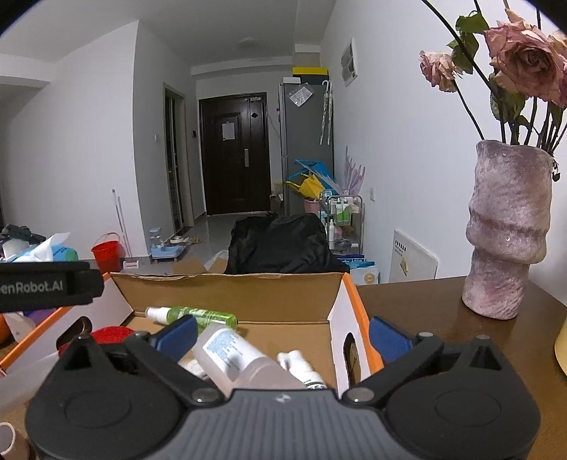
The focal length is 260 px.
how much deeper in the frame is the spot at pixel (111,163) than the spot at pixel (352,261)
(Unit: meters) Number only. 0.393
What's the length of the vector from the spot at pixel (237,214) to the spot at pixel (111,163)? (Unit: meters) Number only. 2.552
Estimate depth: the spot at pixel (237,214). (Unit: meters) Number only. 4.481
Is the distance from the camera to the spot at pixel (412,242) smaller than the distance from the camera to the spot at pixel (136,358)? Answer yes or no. No
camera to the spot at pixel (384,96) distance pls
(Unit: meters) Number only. 1.179
